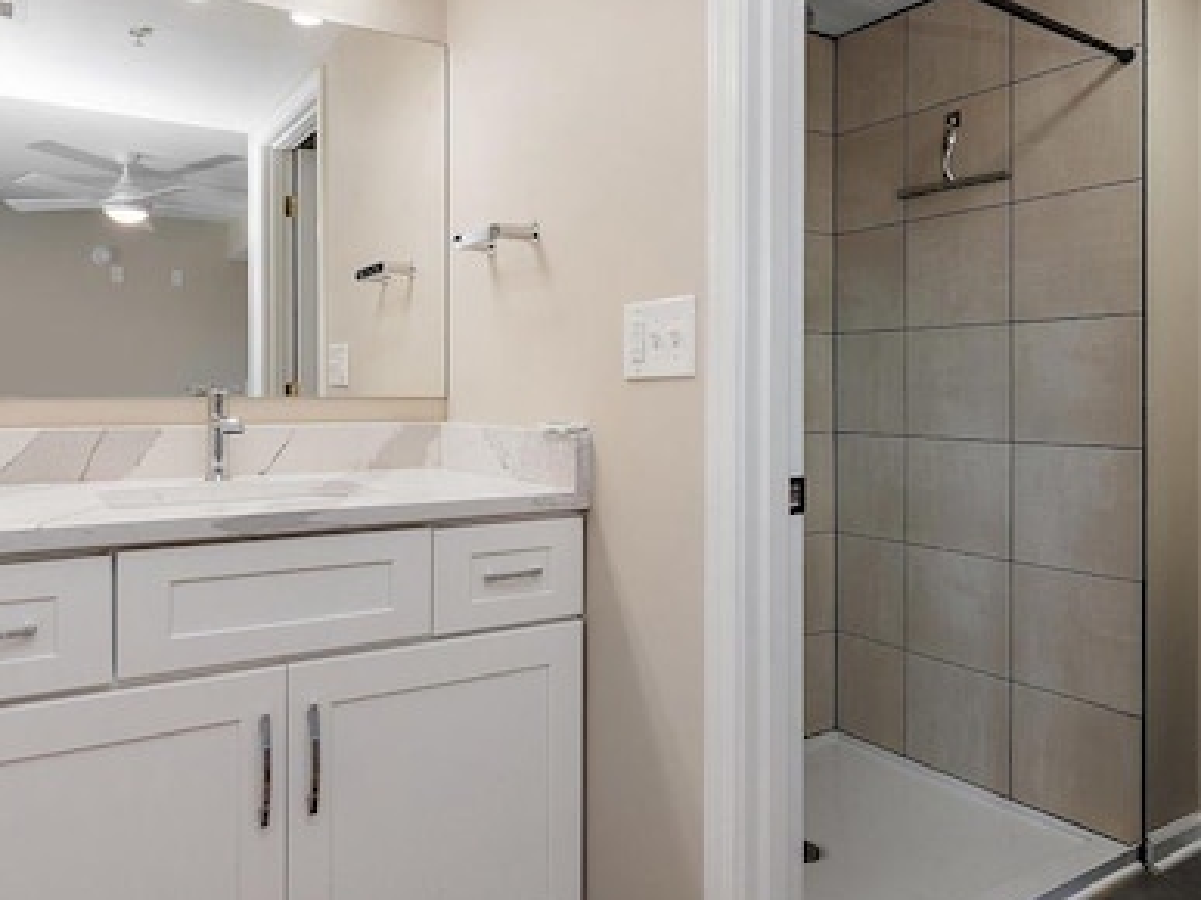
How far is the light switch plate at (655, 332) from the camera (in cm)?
154.1
